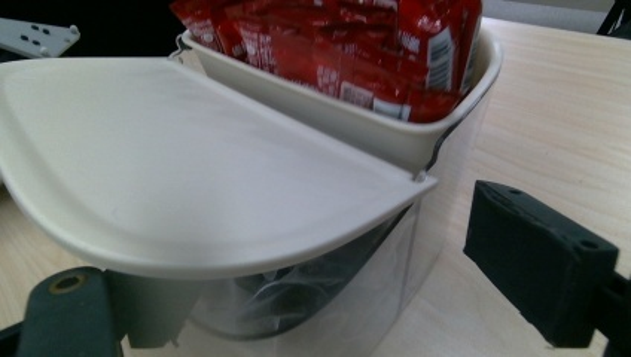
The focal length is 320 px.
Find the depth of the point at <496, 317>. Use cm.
18.2
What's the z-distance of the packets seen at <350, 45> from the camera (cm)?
11.5
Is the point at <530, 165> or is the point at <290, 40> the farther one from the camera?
point at <530, 165>
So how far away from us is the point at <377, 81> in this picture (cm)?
10.3
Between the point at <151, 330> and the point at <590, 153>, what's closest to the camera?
point at <151, 330>
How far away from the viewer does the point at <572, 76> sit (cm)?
31.1
